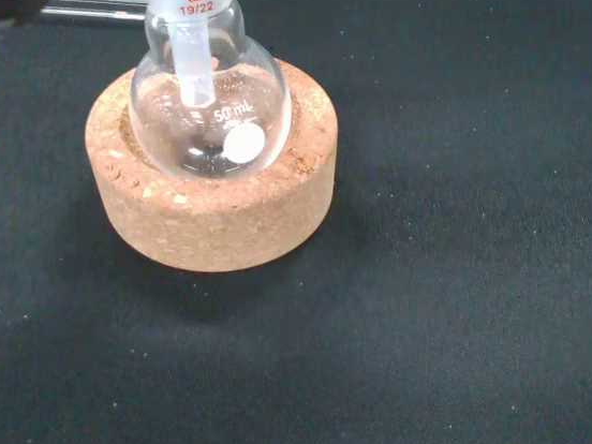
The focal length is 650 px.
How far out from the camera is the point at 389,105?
0.861ft

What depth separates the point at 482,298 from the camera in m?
0.20

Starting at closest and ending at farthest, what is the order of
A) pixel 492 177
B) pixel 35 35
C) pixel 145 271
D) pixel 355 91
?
pixel 145 271, pixel 492 177, pixel 355 91, pixel 35 35

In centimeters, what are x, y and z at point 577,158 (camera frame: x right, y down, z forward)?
(10.5, -2.4, 24.3)

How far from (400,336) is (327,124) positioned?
0.07 metres

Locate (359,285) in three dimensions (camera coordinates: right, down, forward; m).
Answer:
(0.020, 0.020, 0.202)

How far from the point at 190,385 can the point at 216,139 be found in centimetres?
6.9

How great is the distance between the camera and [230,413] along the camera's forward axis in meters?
0.17

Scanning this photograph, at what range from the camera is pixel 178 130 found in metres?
0.19

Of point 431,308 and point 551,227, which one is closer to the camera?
point 431,308

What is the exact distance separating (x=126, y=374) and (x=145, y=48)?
0.511 feet

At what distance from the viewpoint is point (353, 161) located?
0.24 m

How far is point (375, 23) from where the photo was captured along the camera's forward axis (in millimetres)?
303

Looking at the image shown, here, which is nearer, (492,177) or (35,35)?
(492,177)

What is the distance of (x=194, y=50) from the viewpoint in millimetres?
177

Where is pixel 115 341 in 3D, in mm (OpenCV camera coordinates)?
(-51, 34, 188)

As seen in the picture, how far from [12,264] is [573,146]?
0.20 meters

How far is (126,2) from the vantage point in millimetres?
301

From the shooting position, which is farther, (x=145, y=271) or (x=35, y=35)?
(x=35, y=35)

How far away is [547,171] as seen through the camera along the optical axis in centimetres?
23.8

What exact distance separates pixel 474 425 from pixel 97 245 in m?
0.12

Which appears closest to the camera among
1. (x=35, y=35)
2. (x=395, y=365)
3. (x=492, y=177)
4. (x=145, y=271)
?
(x=395, y=365)

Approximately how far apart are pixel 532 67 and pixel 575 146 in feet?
0.17
